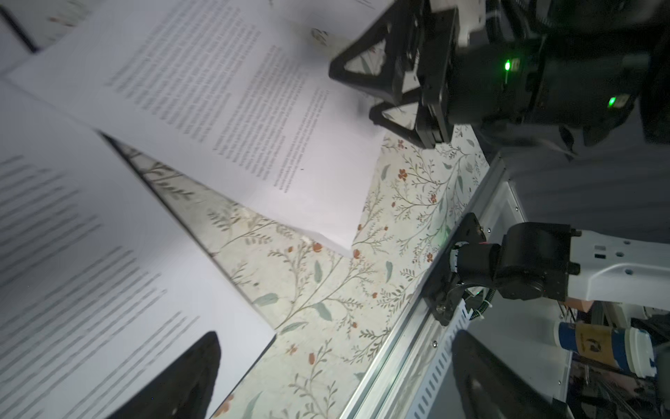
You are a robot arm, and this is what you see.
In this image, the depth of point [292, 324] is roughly 0.242 m.
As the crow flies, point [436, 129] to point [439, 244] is 0.227 m.
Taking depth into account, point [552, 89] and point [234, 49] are 0.276 m apart.
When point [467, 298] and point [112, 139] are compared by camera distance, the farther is point [467, 298].
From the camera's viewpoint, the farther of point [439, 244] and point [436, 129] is point [439, 244].
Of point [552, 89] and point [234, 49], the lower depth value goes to point [552, 89].
